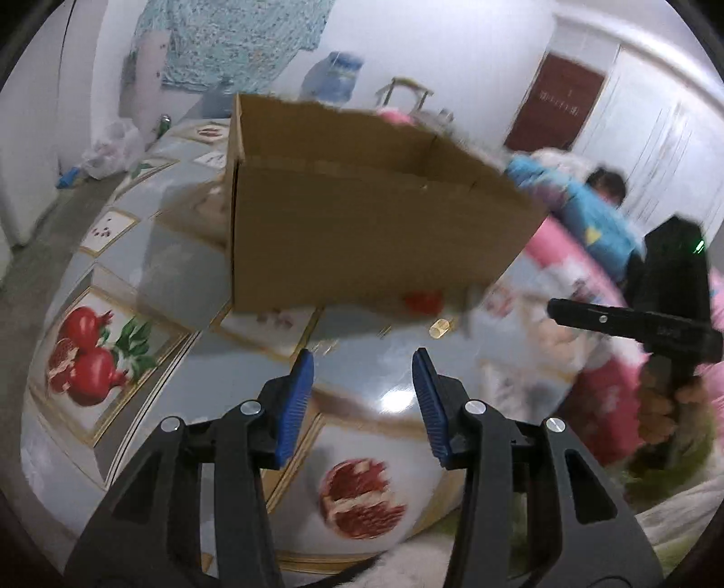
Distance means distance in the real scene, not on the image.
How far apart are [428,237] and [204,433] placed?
0.179 metres

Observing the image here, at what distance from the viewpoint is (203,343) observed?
0.158 metres

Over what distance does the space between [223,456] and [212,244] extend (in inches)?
8.26

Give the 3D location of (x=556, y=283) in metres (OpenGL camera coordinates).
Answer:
(0.317, 0.008, -0.379)

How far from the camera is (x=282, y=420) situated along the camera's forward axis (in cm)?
7.3

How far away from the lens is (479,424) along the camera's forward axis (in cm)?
6.7

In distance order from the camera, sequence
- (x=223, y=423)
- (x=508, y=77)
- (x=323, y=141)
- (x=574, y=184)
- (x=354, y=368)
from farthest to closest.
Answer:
1. (x=508, y=77)
2. (x=574, y=184)
3. (x=323, y=141)
4. (x=354, y=368)
5. (x=223, y=423)

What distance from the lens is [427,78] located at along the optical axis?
6.029 ft

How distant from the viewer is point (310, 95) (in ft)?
5.523

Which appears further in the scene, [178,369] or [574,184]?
[574,184]

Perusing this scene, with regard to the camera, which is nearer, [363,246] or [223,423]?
[223,423]

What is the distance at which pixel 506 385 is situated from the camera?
8.41 inches

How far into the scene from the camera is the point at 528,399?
21.0 cm

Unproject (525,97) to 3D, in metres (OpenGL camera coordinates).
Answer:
(1.825, 2.170, -2.197)

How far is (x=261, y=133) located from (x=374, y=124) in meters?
0.148

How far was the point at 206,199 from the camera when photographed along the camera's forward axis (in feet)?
0.855

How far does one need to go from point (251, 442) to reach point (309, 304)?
0.471ft

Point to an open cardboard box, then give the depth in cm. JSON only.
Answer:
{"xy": [362, 212], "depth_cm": 15.3}
